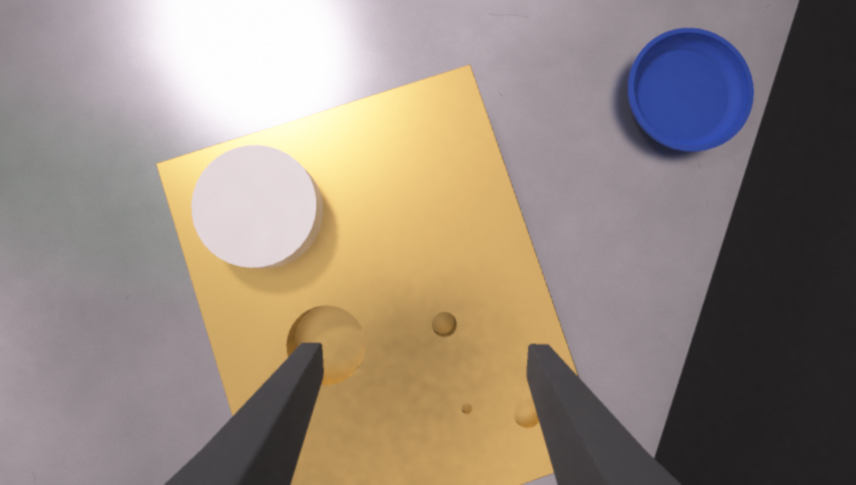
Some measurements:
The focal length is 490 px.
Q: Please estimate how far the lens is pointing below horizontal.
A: Around 86°
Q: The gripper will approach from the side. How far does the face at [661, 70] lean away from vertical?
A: Around 90°
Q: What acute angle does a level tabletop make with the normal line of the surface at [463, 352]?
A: Around 90°
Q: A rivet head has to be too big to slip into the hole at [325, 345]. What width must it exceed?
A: Around 0.03 m
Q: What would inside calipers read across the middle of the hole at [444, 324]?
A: Around 0.01 m
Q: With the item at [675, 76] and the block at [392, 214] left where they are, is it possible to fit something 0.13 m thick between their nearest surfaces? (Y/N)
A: N
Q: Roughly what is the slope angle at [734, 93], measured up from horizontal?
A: Around 39°
